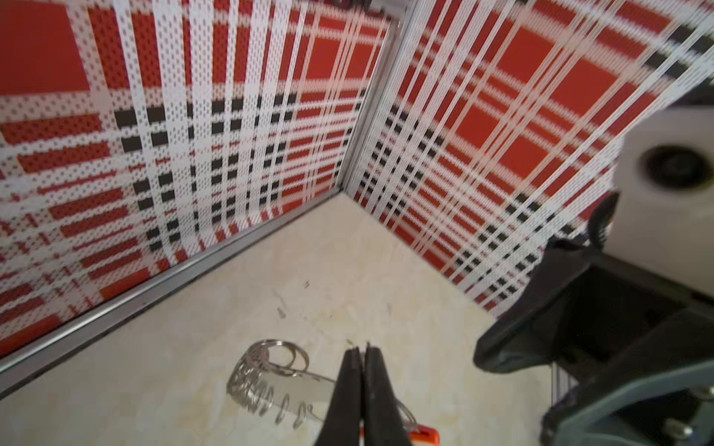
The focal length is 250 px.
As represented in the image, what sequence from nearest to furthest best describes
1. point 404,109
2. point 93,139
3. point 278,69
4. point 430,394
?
point 93,139 → point 278,69 → point 430,394 → point 404,109

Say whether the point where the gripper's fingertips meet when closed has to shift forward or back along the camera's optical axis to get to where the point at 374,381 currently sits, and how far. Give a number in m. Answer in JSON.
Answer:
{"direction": "back", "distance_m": 0.020}

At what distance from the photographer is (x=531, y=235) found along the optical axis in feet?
1.950

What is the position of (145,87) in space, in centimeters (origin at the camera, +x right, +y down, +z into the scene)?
(-24.3, -13.9, 28.0)

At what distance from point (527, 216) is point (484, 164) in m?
0.150

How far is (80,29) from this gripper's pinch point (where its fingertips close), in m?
0.340

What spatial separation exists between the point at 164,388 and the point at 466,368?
54.3 centimetres

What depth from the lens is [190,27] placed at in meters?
0.276

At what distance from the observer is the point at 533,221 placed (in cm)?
58.0

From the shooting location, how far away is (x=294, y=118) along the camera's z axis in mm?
505

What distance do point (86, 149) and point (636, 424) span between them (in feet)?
1.585

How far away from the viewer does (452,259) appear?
73.7cm

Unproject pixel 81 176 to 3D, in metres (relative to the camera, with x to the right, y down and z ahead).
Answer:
(-0.323, -0.047, 0.288)

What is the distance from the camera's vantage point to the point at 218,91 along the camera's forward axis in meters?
0.349

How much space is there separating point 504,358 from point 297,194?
62.7 cm

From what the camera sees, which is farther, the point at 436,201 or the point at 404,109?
the point at 436,201

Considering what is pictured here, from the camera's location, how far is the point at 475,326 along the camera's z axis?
629mm

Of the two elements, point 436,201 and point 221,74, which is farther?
point 436,201

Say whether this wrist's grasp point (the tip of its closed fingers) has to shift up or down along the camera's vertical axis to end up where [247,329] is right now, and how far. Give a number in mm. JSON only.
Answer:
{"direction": "down", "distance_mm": 127}

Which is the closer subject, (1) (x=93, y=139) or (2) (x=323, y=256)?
(1) (x=93, y=139)

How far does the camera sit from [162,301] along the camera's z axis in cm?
41.9

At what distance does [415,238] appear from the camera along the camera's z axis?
0.778m

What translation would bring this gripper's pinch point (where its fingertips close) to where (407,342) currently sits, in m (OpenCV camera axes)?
(0.095, 0.191, 0.438)

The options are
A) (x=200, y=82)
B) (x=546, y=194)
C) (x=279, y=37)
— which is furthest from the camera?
(x=546, y=194)

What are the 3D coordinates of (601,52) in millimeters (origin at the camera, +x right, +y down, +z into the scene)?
(400, -264, 419)

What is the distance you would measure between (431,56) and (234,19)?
415 mm

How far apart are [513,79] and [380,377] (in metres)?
0.598
